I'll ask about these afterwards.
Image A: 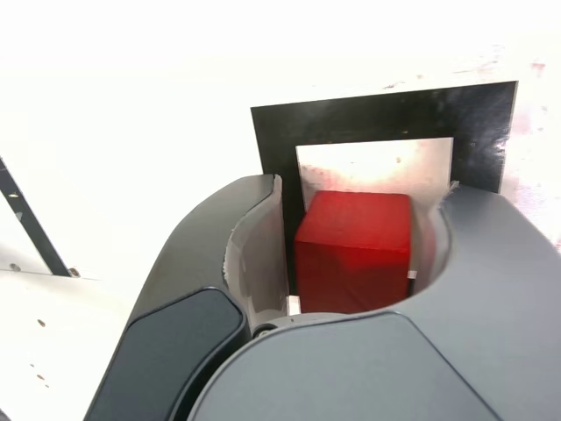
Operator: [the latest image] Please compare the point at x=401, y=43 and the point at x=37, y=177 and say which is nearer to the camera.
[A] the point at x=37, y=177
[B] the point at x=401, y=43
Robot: B
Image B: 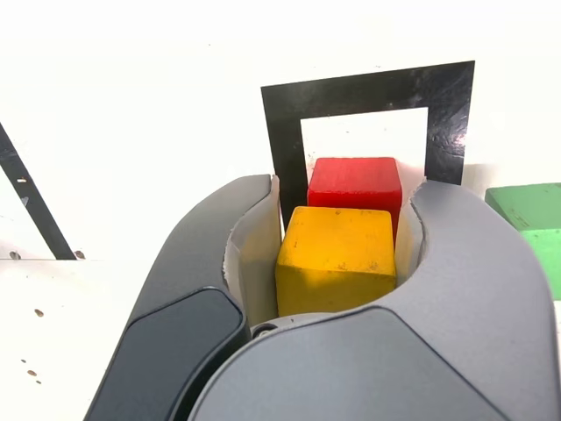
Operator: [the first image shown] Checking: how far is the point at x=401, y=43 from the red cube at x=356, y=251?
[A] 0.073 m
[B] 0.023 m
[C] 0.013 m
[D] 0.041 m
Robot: A
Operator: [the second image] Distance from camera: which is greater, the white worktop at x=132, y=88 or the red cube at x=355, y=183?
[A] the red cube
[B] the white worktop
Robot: B
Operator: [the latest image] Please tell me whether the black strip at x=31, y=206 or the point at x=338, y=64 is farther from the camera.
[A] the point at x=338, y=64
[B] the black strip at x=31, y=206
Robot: B
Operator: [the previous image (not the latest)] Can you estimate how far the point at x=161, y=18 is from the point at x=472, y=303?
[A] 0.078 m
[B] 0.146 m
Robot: B
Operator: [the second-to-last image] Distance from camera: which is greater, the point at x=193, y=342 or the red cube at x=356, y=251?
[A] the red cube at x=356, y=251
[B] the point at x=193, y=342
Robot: A
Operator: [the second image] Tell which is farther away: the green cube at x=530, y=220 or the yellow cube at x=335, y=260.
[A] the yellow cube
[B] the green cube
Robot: B
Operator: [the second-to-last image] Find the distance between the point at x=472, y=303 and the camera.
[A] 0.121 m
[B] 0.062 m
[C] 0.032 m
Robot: B
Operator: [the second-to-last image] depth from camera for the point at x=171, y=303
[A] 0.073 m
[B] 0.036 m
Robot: A
